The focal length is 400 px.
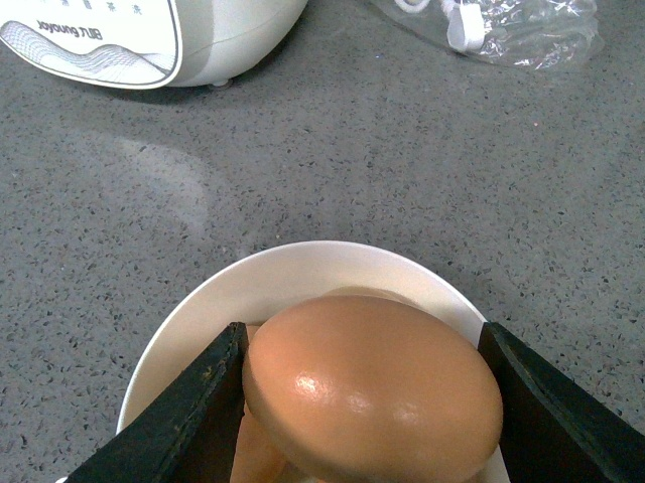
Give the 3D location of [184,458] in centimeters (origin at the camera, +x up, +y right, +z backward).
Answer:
(-3.5, -2.3, -6.5)

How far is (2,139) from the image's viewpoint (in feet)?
0.889

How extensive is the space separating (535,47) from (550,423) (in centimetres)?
31.0

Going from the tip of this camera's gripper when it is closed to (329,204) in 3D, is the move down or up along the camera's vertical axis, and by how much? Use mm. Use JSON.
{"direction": "up", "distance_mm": 46}

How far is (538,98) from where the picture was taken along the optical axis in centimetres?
28.3

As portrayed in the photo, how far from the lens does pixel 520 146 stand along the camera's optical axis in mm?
252

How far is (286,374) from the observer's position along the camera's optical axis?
0.264 ft

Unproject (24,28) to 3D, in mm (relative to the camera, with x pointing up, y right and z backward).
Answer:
(136, -185, -247)

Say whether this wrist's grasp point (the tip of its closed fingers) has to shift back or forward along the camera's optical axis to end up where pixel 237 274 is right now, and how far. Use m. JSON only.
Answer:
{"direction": "forward", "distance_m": 0.043}

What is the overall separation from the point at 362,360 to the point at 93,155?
0.251 m

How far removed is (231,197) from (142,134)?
0.301 ft

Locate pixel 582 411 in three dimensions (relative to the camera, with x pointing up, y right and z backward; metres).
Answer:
(-0.028, 0.045, -0.069)

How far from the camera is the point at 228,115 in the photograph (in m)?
0.279

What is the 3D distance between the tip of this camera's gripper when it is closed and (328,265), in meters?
0.052

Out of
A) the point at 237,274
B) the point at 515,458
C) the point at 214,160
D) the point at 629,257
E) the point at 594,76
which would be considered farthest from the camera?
the point at 594,76

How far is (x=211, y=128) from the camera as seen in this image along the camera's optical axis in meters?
0.270

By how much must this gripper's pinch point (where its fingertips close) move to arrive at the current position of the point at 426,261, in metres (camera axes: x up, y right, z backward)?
(0.015, 0.044, -0.101)

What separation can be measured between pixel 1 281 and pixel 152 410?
188mm

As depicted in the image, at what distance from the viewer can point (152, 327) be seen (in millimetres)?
183

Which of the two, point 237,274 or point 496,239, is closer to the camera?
point 237,274

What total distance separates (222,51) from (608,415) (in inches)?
10.36

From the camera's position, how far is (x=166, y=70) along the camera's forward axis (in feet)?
0.796

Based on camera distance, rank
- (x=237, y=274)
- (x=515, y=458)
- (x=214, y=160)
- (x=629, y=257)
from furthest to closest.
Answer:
(x=214, y=160) > (x=629, y=257) > (x=237, y=274) > (x=515, y=458)

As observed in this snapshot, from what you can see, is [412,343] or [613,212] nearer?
[412,343]

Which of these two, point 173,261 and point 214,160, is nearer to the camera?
point 173,261

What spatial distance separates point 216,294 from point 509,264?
14.3cm

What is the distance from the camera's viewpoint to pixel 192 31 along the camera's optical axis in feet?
0.743
